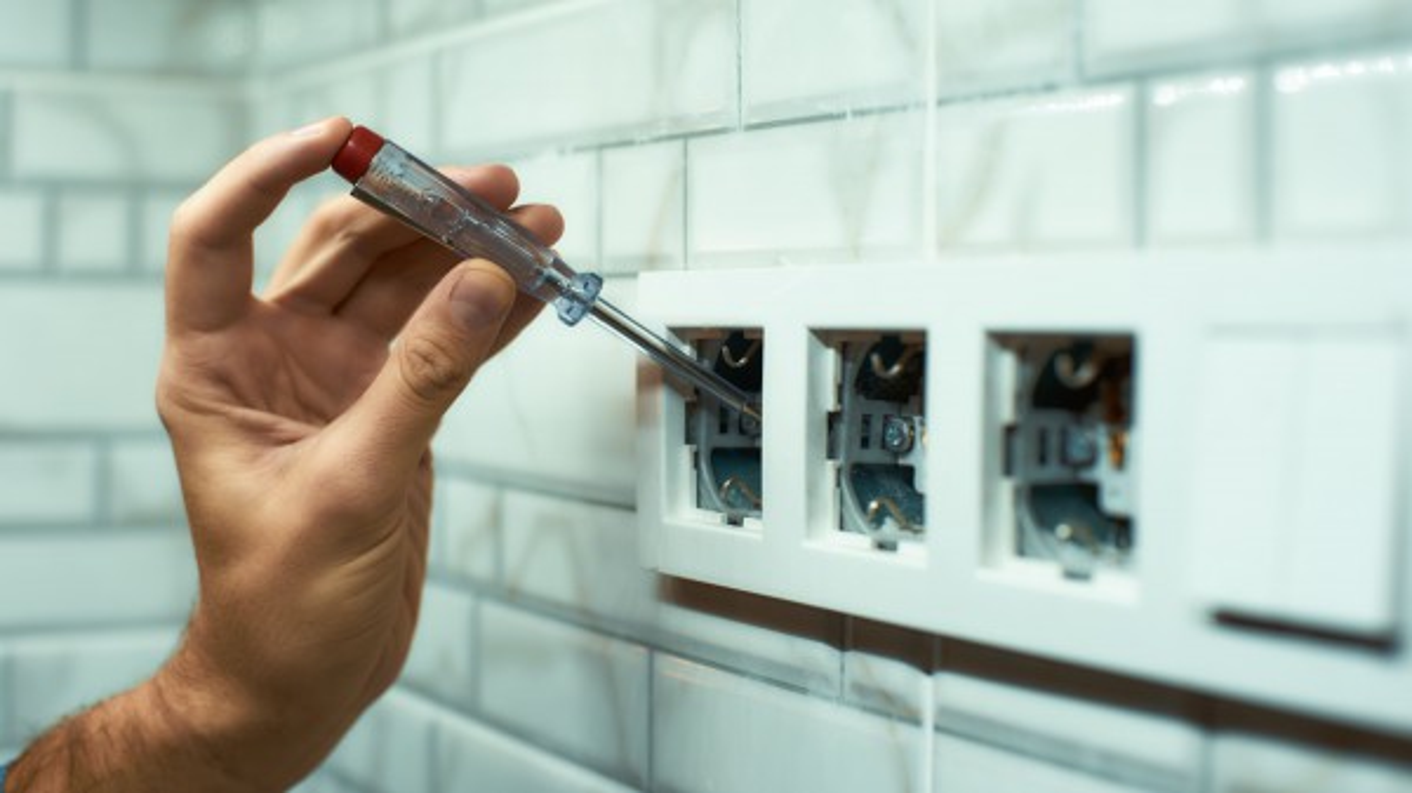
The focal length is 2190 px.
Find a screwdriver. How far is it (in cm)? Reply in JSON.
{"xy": [507, 250], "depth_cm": 58.4}
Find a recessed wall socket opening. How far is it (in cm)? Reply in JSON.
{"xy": [1064, 450], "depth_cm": 49.7}
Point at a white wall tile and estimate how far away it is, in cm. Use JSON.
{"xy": [808, 194], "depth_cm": 57.5}
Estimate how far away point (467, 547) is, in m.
0.75
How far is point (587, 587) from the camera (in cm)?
67.7
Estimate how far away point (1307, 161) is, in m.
0.46
